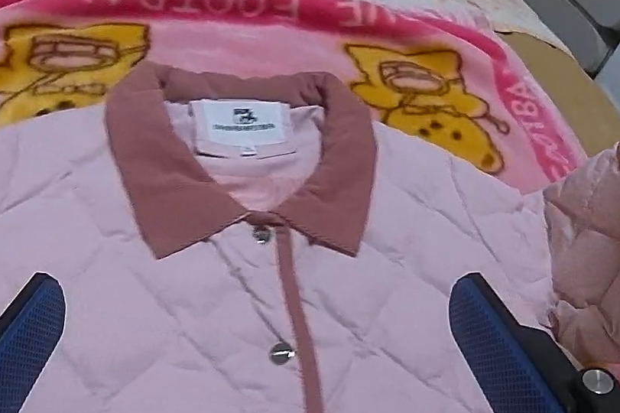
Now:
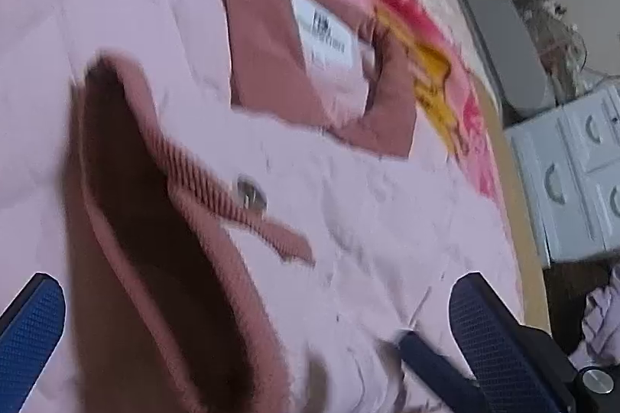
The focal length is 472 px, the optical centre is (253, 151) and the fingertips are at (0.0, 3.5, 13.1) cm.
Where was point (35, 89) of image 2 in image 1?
out of view
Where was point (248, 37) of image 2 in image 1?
[141, 183]
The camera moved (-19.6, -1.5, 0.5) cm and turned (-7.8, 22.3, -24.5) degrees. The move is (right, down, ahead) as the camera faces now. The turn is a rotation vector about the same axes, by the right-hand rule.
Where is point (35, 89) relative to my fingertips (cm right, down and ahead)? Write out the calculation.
Match in image 1: out of view, so can't triangulate
Estimated depth ≈ 17.0 cm
Right of the camera ≈ -8.5 cm
Down from the camera ≈ -2.4 cm
Offset = (right, down, depth) - fingertips = (-8.5, -2.4, 17.0) - (0.0, 3.5, 13.1) = (-8.5, -5.9, 3.9) cm
Between the fingers? no
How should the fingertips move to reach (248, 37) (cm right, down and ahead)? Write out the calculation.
Match in image 1: (141, 183)
Lens distortion: small
Corrected for the turn = (141, 183) rotated by (7.8, -22.3, 24.5) degrees = (-70, 16)
Shift in x = -70 - 248 = -318 px
Pixels from centre = -70 - 253 = -323 px
Depth = (focal length · move right - pixels from centre · move ahead) / shift = (472 · (-19.6) - (-323) · 0.5) / (-318) = (-9251.2 - (-161.5)) / (-318) = -9089.7 / (-318) = 28.6 cm
Right of the camera = (x - centre x) · depth / focal length = (248 - 253) · 28.6 / 472 = -0.3 cm
Down from the camera = (y - centre y) · depth / focal length = (37 - 151) · 28.6 / 472 = -6.9 cm
Offset = (right, down, depth) - fingertips = (-0.3, -6.9, 28.6) - (0.0, 3.5, 13.1) = (-0.3, -10.4, 15.5) cm
Between the fingers? no
